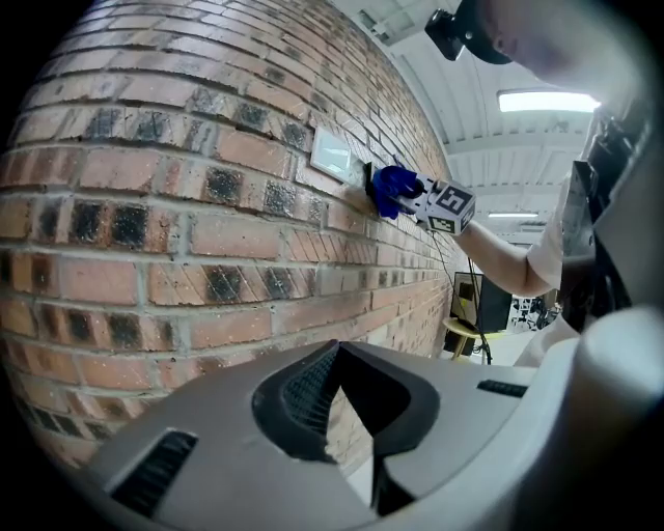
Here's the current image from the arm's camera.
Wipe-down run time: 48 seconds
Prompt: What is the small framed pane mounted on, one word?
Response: Wall

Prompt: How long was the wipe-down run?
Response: The wipe-down run was 48 seconds.

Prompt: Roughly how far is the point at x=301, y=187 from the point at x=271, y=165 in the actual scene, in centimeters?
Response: 5.8 centimeters

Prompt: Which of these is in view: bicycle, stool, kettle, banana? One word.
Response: Stool

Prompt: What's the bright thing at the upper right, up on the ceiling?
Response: It's a lit rectangular ceiling light.

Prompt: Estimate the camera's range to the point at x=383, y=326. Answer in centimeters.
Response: 45.9 centimeters

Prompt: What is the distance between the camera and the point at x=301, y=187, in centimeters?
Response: 23.6 centimeters

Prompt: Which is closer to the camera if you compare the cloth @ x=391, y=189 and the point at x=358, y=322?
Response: the cloth @ x=391, y=189

